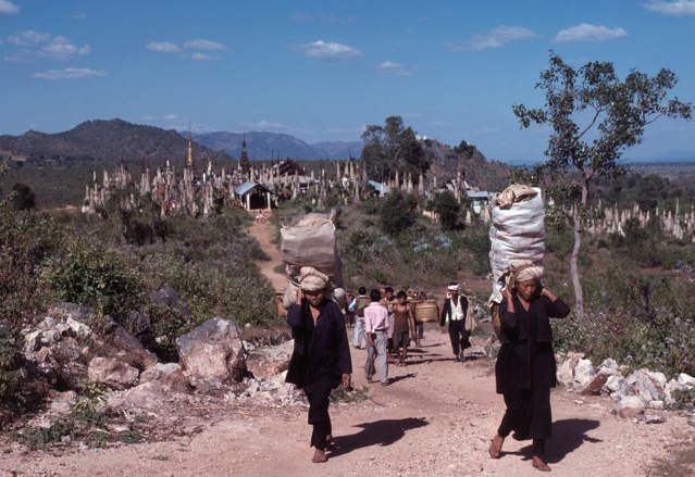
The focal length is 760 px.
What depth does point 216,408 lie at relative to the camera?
7.75 m

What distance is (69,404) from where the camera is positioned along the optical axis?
7.08 metres

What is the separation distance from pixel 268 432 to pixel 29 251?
21.0 ft

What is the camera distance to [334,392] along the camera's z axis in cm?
870

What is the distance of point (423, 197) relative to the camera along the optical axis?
48688 millimetres

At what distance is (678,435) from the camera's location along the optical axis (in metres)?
6.69

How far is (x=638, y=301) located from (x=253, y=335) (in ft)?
27.9

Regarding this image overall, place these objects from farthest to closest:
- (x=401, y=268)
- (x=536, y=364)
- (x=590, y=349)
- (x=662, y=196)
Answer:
(x=662, y=196) → (x=401, y=268) → (x=590, y=349) → (x=536, y=364)

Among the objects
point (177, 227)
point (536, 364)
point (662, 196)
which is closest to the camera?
point (536, 364)

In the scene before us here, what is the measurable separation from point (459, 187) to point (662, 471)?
42.7 metres

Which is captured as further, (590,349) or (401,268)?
(401,268)

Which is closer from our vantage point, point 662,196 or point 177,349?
point 177,349

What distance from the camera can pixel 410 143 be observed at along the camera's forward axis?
57.8 m

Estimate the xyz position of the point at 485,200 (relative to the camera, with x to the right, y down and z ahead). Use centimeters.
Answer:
(987, -272, 5428)

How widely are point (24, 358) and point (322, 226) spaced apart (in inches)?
127

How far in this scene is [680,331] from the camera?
31.7 feet

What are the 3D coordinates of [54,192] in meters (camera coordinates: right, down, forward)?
(-24.33, -3.80, 63.19)

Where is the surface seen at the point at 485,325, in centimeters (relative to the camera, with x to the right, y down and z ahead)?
(324, 204, 1784)

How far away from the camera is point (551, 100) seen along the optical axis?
1431 cm

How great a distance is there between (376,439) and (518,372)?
1.75m

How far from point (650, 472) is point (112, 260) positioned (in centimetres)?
801

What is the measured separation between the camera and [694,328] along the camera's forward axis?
9648mm

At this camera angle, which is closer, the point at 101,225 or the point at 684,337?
the point at 684,337
